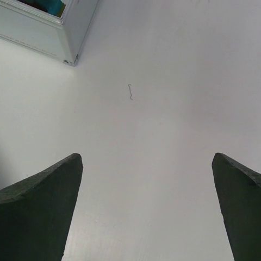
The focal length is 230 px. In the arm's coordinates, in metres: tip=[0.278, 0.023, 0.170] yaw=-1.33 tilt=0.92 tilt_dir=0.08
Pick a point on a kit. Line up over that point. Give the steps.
Kit: at (26, 28)
Where the gripper would land: (121, 145)
Error right in the image ~ -0.098 m
Error up in the image ~ 0.116 m
Image right, in the arm's axes = (cos(yaw), sin(yaw)) = (cos(-1.33), sin(-1.33)) = (0.238, -0.971)
Image up, in the arm's axes = (-sin(yaw), cos(yaw)) = (0.971, 0.238)
Move = error right * image right + error up * image up = -0.098 * (0.238, -0.971) + 0.116 * (0.971, 0.238) = (0.089, 0.123) m
Target = tip + move = (0.278, 0.023) + (0.089, 0.123) = (0.367, 0.146) m
Distance to move = sqrt(0.089**2 + 0.123**2) = 0.152 m
Lined up before the move (within 0.02 m)? 0.152 >= 0.02, so no
